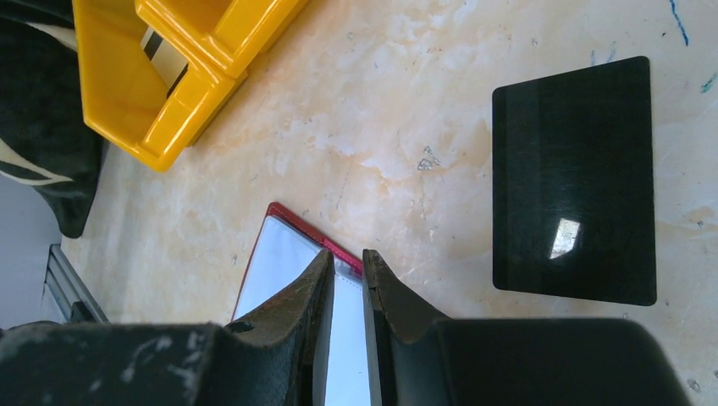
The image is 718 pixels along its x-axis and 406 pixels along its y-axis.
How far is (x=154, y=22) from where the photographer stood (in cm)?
22.9

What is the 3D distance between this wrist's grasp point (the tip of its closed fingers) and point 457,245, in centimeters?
5.0

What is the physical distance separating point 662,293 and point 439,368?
0.123 meters

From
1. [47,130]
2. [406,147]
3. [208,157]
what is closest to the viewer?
[406,147]

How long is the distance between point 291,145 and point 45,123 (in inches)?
14.38

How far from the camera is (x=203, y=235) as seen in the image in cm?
30.8

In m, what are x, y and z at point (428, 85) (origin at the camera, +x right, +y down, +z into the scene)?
(0.034, -0.058, 0.178)

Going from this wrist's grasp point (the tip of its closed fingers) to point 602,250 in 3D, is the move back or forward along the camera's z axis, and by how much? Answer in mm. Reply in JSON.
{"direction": "back", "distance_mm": 21}

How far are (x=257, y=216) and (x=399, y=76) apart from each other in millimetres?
139

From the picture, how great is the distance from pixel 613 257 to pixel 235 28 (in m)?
0.226

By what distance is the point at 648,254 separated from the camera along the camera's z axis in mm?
120

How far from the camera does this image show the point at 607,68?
0.131 meters

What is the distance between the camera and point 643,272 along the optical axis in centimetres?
12.0

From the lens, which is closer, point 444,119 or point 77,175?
point 444,119

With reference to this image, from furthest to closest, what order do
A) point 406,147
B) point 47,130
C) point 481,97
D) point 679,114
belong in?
point 47,130
point 406,147
point 481,97
point 679,114

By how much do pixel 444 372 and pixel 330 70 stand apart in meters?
0.215

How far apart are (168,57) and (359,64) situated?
0.242 m

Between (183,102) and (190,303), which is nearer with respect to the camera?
(183,102)

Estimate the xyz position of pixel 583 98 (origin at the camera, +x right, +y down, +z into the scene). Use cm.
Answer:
(8.4, -4.0, 13.5)

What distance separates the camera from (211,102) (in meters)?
0.258

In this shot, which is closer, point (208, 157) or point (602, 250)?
point (602, 250)

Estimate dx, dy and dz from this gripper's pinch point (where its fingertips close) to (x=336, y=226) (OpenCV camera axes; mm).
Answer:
(-9, -8, 62)

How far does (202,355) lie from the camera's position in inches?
1.25

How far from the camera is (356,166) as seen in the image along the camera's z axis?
0.204 meters

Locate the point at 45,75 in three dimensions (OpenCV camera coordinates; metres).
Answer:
(-0.340, -0.140, 0.392)

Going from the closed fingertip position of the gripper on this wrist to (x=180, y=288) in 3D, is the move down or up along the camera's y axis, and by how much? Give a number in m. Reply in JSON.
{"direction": "down", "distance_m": 0.055}

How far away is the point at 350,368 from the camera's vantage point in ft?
0.618
